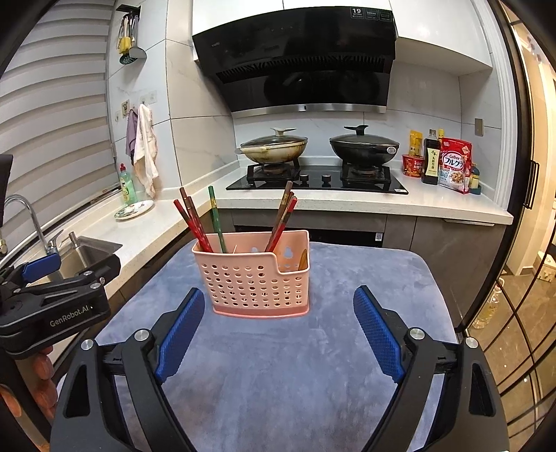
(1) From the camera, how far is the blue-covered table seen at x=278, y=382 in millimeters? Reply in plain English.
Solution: Roughly 265 mm.
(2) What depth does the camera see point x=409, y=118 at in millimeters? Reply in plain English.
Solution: I'd say 949 mm.
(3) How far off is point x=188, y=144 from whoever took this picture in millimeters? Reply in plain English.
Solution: I'd say 862 mm.
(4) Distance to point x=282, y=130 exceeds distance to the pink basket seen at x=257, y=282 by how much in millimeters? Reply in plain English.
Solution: Estimated 554 mm.
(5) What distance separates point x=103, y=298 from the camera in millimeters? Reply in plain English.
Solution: Depth: 87 mm.
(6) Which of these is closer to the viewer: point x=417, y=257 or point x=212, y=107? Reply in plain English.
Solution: Point x=417, y=257 is nearer.
